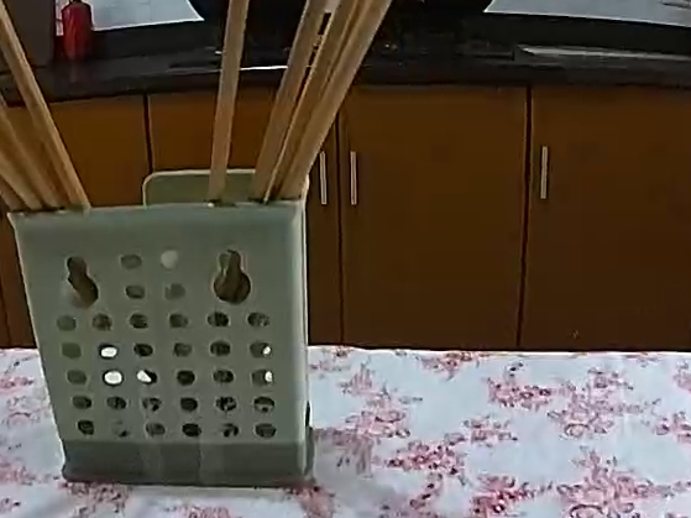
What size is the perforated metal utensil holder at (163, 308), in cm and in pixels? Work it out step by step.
Real size ≈ 15.5 cm
Edges: (156, 174), (167, 484)
Size in pixels = sqrt((167 - 156)^2 + (484 - 174)^2) = 310 px
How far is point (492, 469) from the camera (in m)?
0.376
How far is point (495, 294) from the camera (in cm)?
154.2
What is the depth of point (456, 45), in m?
1.541
